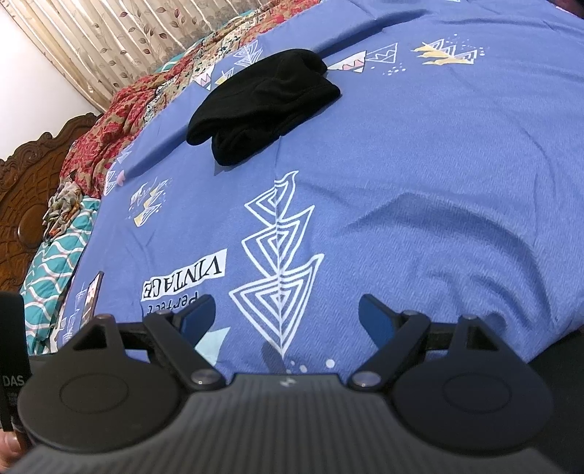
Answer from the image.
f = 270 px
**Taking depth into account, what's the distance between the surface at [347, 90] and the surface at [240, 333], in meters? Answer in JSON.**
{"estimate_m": 0.342}

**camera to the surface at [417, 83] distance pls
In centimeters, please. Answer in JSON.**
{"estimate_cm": 26.7}

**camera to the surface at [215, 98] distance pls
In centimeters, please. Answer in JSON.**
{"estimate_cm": 40.9}

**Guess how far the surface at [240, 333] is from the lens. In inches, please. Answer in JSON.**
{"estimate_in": 8.4}

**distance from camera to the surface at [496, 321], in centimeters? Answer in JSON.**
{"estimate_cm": 11.6}

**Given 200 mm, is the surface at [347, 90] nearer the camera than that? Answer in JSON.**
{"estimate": false}

